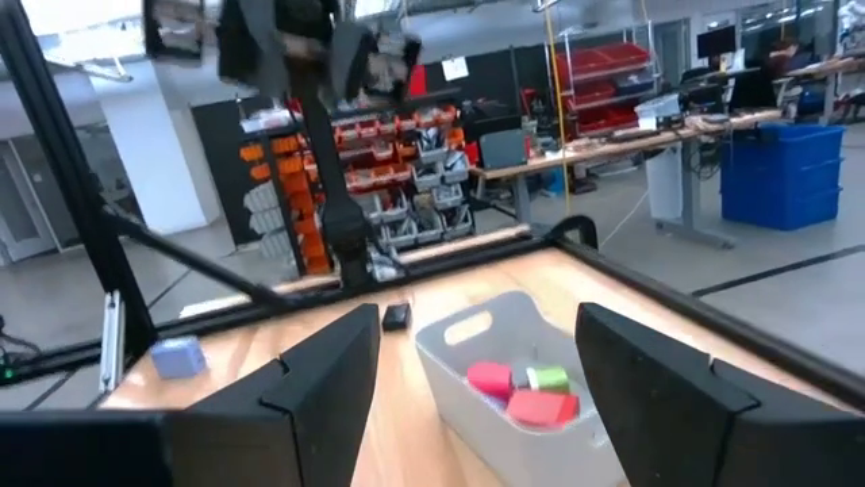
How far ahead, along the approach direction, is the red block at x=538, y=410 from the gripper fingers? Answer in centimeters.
19.3 cm

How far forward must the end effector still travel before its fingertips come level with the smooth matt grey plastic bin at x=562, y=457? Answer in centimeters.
11.2 cm

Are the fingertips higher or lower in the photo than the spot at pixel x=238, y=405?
higher

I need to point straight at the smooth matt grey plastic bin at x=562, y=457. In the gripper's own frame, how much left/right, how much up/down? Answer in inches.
2.7 in to the right / 6.4 in down

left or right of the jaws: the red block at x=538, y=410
right

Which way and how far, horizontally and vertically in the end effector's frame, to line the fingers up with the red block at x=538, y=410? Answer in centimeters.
7.5 cm to the right / 19.6 cm down

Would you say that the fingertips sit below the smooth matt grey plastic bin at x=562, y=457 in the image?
no

